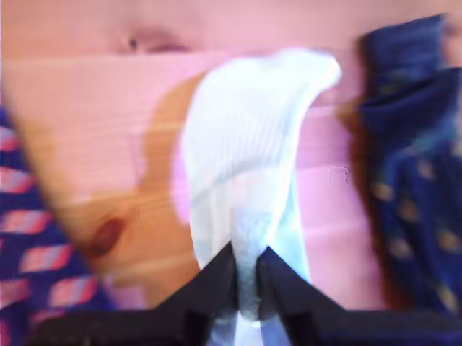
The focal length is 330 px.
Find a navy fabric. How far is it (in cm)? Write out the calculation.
Position in the image: (409, 114)
Endpoints: (410, 22), (412, 298)
Span in pixels = sqrt((412 - 410)^2 + (298 - 22)^2) = 276 px
Physical span: about 21.4 cm
Distance from the camera = focal length * physical span / span in pixels = 330 * 21.4 / 276 = 25.6 cm
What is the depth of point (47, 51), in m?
0.21
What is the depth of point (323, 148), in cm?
26.0
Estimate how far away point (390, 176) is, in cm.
24.7
